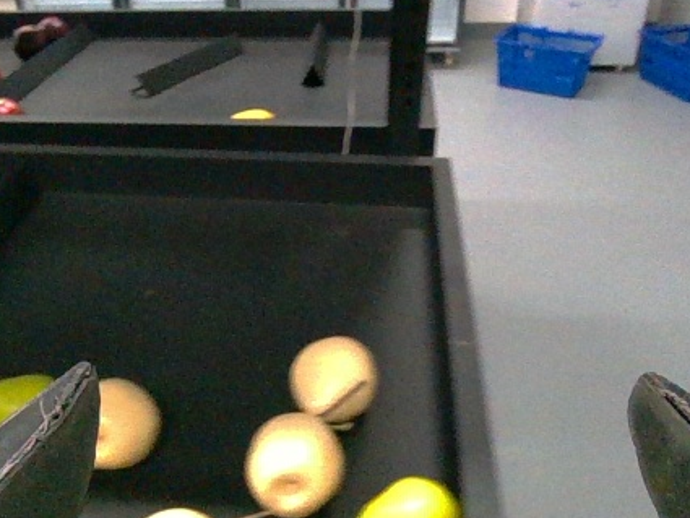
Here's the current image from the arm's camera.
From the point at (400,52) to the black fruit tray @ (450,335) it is 41.8 cm.
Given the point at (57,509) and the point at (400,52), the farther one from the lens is the point at (400,52).
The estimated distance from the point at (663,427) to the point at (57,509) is 8.4 cm.
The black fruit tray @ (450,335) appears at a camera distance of 63.1 cm.
